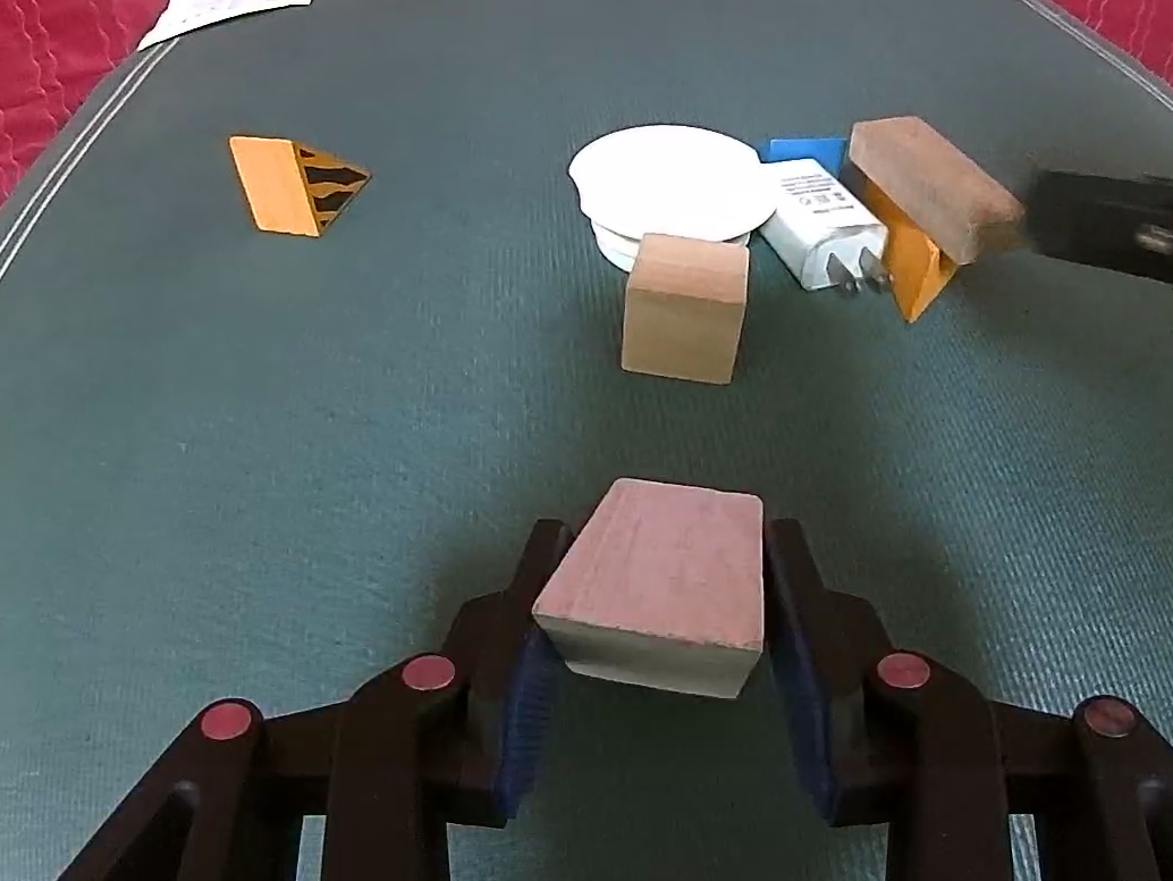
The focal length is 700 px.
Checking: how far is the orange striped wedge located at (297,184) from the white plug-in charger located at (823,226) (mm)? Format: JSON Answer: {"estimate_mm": 170}
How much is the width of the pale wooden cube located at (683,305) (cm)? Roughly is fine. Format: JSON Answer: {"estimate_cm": 3}
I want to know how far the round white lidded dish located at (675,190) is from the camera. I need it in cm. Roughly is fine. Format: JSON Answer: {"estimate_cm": 21}
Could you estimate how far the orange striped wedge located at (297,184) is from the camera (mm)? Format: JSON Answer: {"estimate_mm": 204}
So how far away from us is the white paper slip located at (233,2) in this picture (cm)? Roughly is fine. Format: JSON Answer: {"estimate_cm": 40}
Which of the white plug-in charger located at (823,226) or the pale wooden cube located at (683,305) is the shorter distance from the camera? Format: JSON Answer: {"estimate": "pale wooden cube"}
